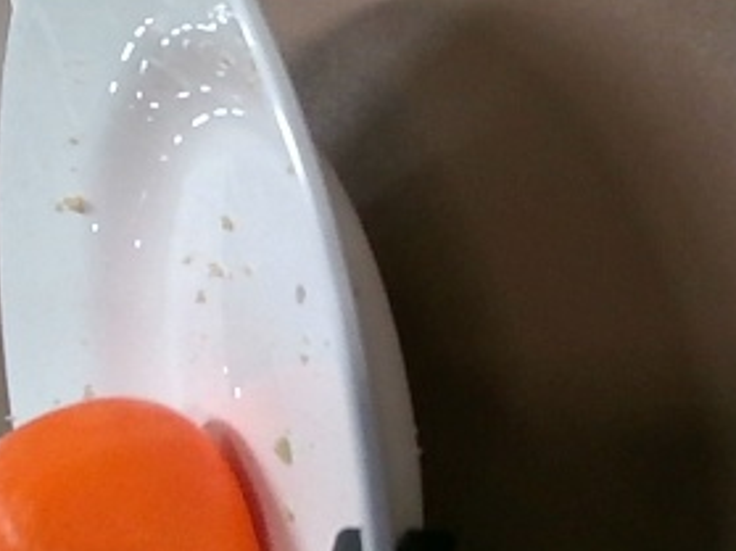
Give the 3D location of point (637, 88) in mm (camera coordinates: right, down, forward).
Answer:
(44, -30, 161)

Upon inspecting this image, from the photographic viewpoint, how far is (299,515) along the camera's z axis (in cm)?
21.3

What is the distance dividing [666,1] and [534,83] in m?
0.031

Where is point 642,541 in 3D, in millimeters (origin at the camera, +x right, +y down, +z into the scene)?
(42, 41, 156)

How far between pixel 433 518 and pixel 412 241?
5.5 cm

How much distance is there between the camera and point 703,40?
5.92 inches

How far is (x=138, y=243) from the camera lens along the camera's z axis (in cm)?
27.2

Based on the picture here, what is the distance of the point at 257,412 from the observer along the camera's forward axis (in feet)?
0.762

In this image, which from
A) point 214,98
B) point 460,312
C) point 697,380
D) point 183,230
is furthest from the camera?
point 183,230

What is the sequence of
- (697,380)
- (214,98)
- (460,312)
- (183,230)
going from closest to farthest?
(697,380), (460,312), (214,98), (183,230)

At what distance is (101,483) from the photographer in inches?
8.22

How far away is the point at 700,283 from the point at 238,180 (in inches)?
4.78

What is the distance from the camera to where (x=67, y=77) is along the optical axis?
0.848 ft

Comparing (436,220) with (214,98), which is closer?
(436,220)

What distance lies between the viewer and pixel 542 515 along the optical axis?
6.84 inches

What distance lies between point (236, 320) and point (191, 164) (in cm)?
4.1

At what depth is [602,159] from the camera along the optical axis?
6.55 inches

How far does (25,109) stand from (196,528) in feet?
0.411

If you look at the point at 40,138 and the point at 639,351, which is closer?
the point at 639,351

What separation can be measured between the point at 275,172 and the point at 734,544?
12.5 cm

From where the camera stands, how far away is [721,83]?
14.7cm

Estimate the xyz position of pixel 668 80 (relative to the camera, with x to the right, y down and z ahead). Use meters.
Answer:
(0.047, -0.031, 0.156)
